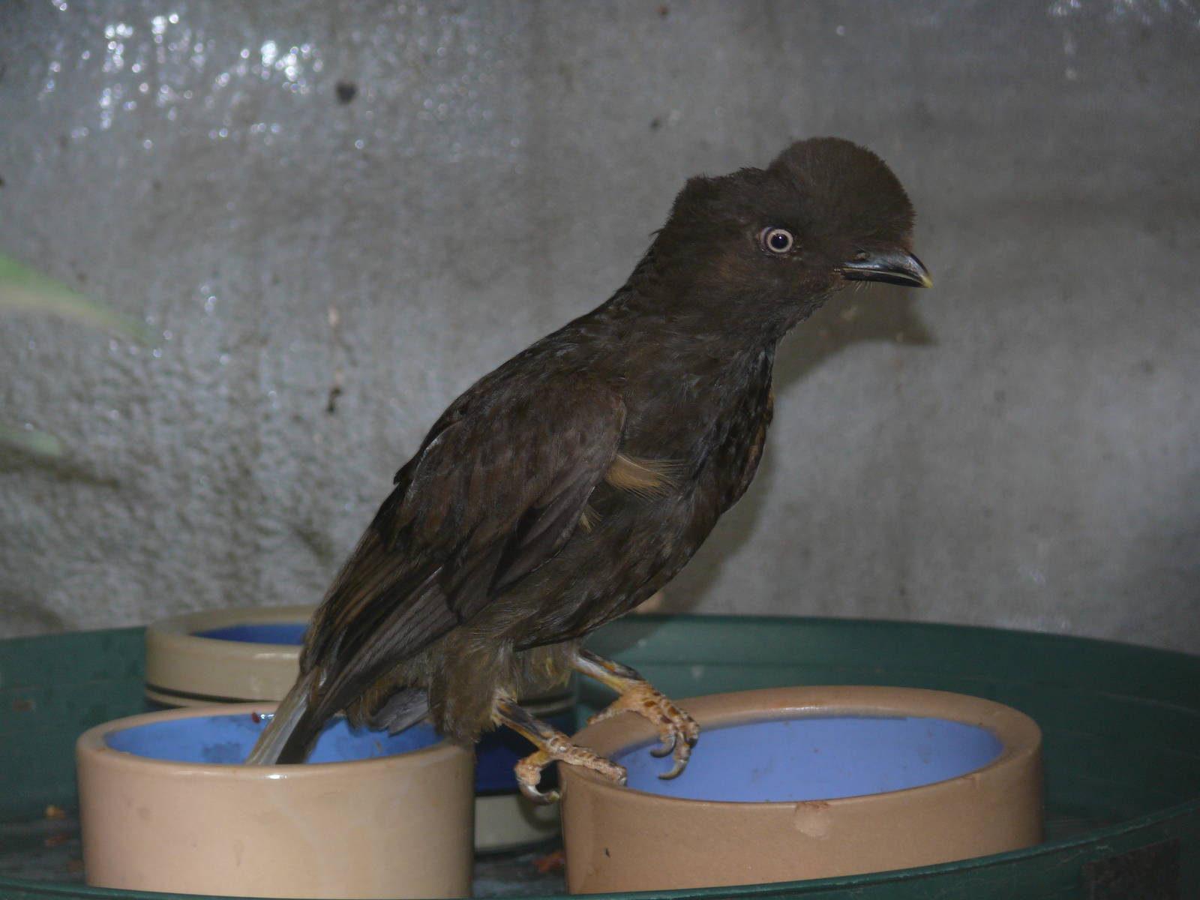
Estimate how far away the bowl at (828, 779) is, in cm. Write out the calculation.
Edges: (561, 803), (1041, 763)
Actual size: about 15.1 cm
Size in pixels = sqrt((1041 - 561)^2 + (803 - 763)^2) = 482 px
Focal length: about 8340 px
Distance = focal length * actual size / size in pixels = 8340 * 15.1 / 482 = 261.3 cm
